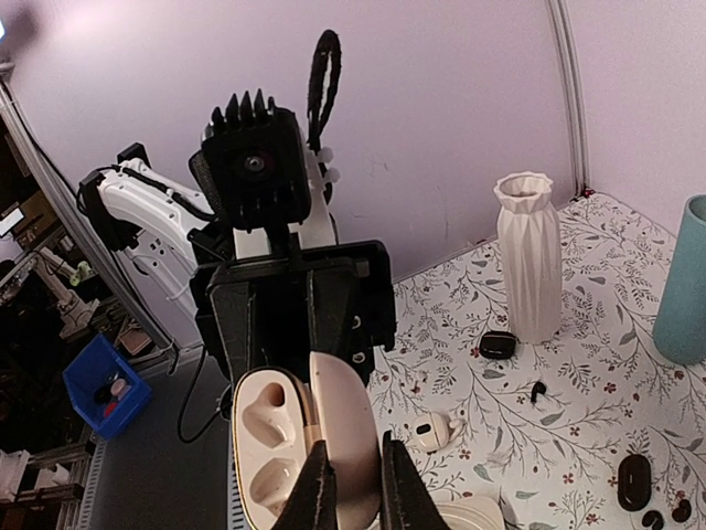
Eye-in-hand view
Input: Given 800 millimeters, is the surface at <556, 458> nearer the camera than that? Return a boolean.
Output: true
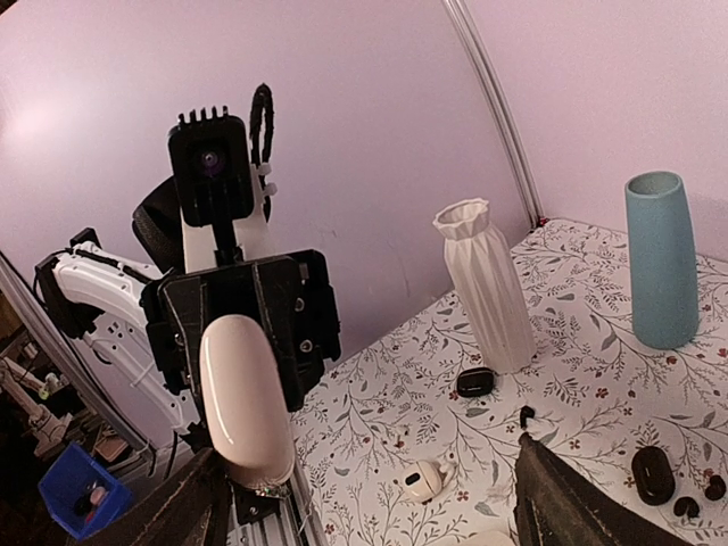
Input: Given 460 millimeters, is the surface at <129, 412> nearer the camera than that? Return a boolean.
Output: false
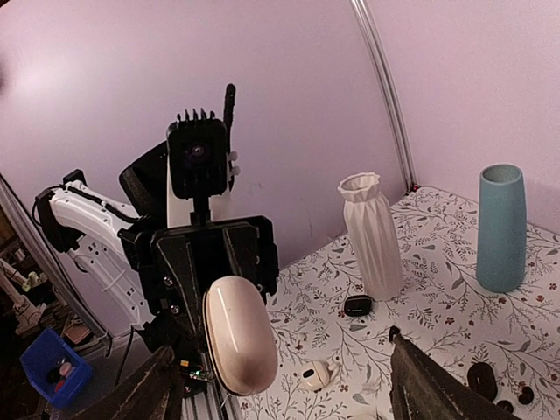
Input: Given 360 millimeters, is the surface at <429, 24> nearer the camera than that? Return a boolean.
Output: false
